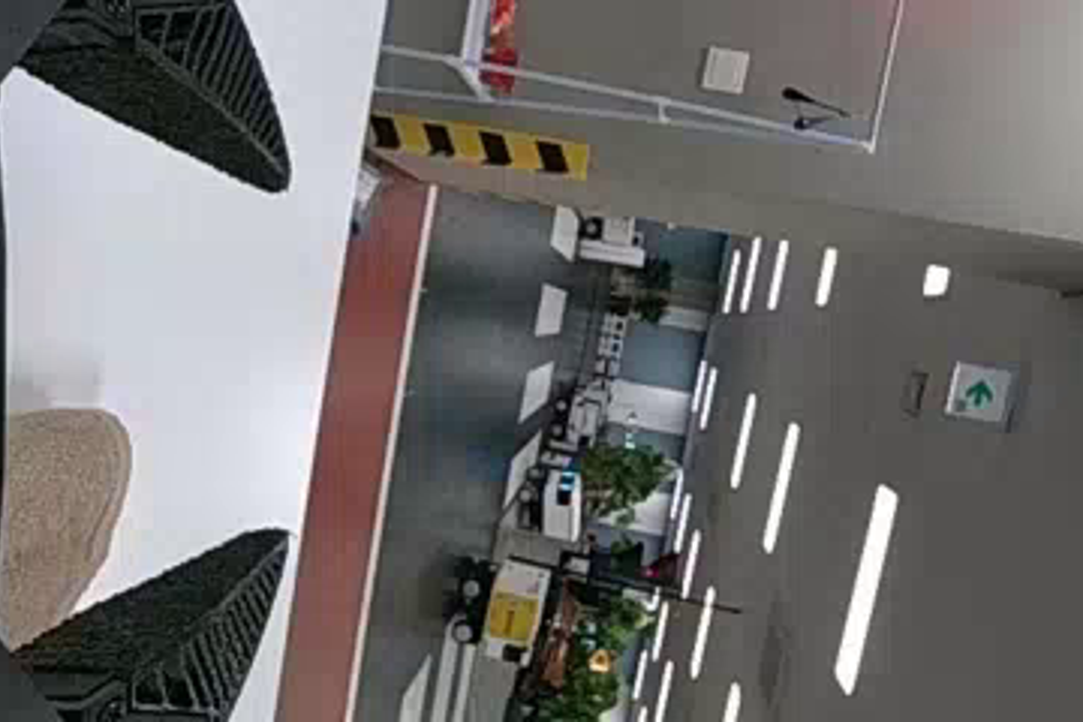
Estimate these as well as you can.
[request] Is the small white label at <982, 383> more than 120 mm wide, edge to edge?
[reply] yep
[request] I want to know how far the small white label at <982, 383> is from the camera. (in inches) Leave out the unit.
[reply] 108.2
